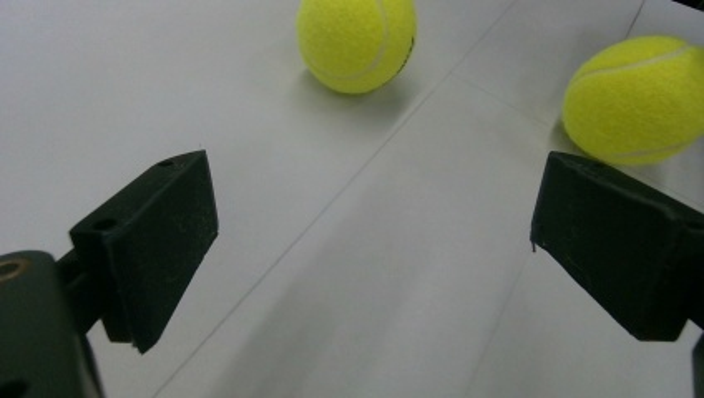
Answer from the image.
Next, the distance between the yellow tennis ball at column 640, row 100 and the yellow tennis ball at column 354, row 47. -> 139 millimeters
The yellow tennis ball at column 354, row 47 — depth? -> 176 millimeters
